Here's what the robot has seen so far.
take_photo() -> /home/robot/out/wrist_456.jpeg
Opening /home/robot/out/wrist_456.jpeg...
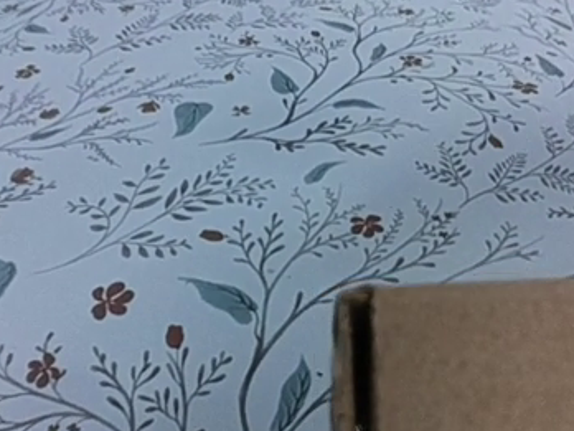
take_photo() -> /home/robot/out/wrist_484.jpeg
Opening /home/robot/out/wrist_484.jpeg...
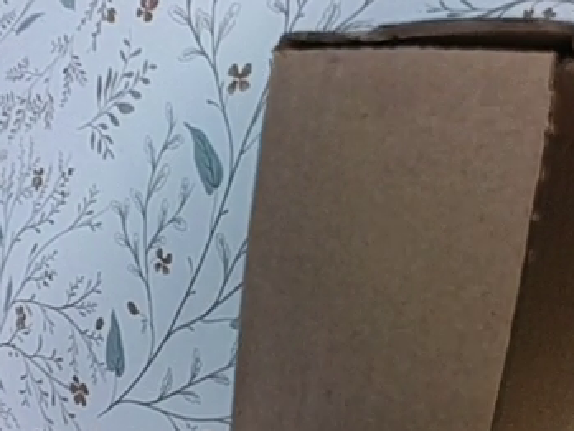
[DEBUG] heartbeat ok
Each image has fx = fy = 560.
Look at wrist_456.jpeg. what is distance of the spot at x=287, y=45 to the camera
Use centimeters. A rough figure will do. 35 cm
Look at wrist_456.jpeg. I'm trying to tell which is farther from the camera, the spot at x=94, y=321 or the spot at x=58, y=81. the spot at x=58, y=81
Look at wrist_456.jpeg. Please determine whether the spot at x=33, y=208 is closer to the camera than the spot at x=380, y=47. yes
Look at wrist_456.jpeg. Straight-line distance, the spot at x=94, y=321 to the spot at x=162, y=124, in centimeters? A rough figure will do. 12 cm
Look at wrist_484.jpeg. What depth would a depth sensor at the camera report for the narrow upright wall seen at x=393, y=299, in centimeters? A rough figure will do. 7 cm
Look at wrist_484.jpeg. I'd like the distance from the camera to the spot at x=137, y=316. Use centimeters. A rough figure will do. 26 cm
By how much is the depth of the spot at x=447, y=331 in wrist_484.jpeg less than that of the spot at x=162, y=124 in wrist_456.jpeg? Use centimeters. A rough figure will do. 21 cm
